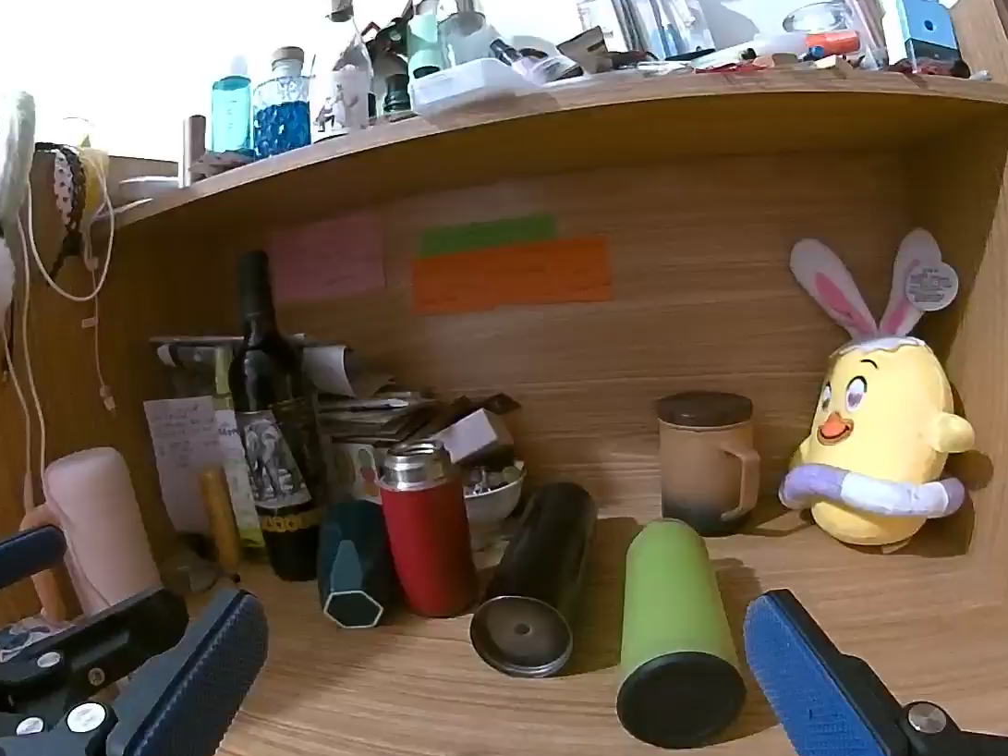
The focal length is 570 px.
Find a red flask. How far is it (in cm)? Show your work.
Position in the image: (427, 530)
Edge pixels: (388, 537), (469, 522)
Apparent span = √((469 − 388)² + (537 − 522)²) = 82 px
Physical span ≈ 6.0 cm
Depth = focal length × physical span ÷ apparent span = 570 × 6.0 ÷ 82 = 41.7 cm
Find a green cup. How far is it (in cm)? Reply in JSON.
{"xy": [674, 629], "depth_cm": 27.0}
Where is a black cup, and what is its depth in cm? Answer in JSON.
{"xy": [542, 572], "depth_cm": 36.0}
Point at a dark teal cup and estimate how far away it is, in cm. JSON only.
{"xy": [353, 567], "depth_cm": 40.4}
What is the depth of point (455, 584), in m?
0.415
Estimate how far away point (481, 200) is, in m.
0.545
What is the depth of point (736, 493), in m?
0.466
